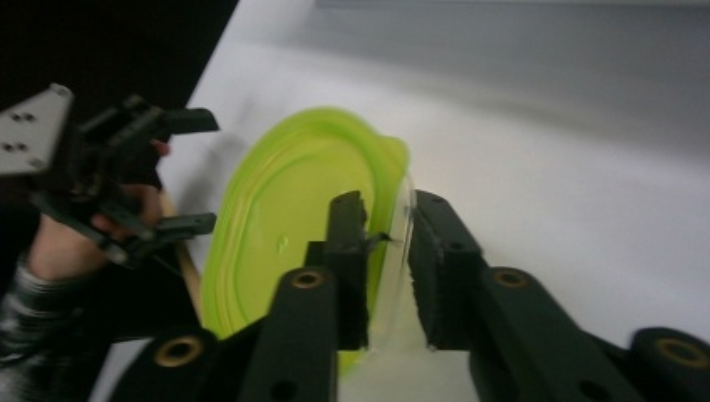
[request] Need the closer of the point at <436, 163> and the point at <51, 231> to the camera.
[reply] the point at <436, 163>
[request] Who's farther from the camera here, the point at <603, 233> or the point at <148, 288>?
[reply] the point at <148, 288>
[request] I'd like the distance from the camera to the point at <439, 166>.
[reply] 17.0 centimeters
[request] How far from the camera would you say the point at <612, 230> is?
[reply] 11.6 centimeters
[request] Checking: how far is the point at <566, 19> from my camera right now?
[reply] 14.6 centimeters
